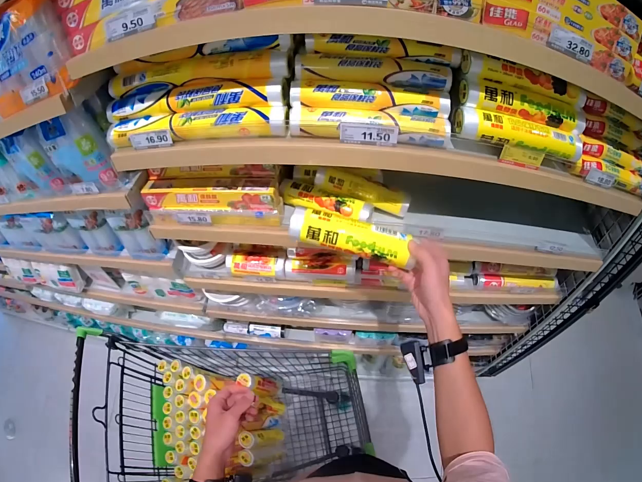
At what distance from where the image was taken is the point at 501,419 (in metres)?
1.472

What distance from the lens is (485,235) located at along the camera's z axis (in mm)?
638

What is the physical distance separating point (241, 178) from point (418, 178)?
0.380 metres

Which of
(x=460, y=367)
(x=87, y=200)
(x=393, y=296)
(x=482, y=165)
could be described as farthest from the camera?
(x=393, y=296)

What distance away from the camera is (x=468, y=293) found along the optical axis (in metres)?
0.847

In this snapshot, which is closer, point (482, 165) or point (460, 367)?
point (460, 367)

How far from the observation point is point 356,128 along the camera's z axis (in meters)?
0.475

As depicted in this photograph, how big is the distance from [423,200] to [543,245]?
1.064 ft

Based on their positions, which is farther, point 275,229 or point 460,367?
point 275,229

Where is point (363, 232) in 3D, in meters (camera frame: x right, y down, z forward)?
(0.065, -0.013, 0.492)

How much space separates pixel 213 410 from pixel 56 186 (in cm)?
68.4

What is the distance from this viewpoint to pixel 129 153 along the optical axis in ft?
1.691

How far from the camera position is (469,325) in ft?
3.423

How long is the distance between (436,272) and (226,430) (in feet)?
1.336

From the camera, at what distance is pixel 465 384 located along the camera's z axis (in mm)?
398

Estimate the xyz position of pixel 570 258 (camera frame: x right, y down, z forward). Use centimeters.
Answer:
(63.7, 3.1, 62.4)

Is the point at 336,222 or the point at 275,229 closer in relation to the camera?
the point at 336,222

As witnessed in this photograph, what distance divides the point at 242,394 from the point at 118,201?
1.734 feet

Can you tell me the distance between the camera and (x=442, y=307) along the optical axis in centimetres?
44.9

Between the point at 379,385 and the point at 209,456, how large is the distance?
1.268 meters

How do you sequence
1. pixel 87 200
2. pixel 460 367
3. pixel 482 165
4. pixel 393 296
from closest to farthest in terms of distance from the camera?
pixel 460 367 < pixel 482 165 < pixel 87 200 < pixel 393 296

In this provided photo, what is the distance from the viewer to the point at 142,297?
1.053 metres

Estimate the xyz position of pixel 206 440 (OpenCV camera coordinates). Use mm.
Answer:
(-178, 314, 406)
